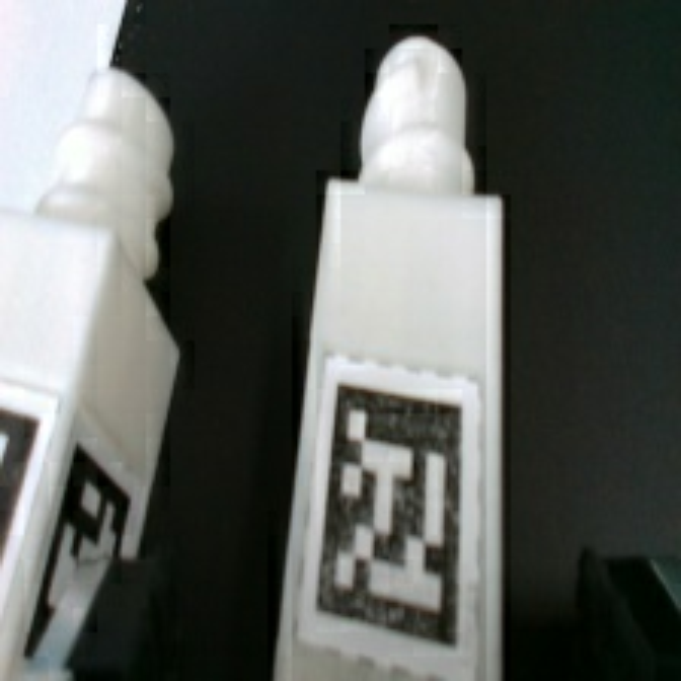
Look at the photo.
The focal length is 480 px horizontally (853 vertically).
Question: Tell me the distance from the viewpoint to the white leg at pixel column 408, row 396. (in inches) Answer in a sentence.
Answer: Its depth is about 3 inches.

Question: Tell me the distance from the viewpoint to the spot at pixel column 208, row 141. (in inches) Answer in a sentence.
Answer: Its depth is about 5 inches.

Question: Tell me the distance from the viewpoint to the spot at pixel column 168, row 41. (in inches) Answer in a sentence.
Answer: Its depth is about 5 inches.

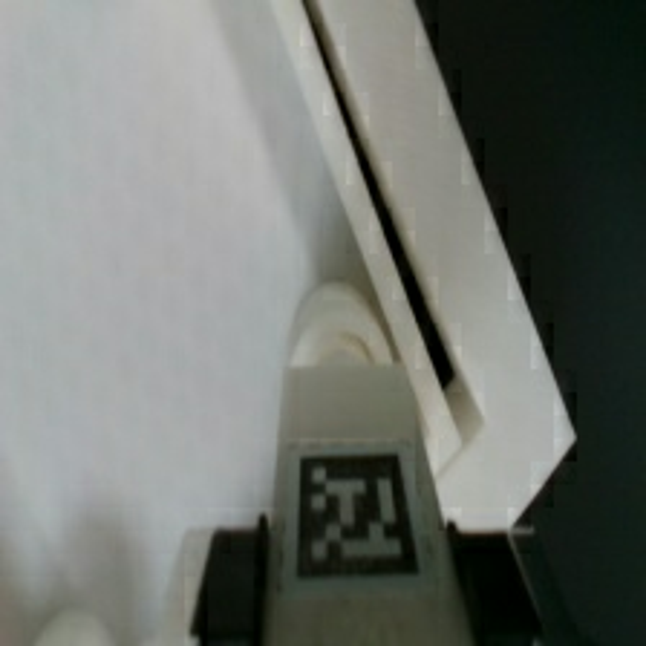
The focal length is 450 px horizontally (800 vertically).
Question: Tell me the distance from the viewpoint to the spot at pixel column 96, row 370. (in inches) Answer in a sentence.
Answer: Its depth is about 6 inches.

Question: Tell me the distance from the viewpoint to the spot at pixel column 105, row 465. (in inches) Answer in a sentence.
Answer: Its depth is about 6 inches.

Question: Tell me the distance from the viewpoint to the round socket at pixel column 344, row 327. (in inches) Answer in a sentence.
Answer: Its depth is about 5 inches.

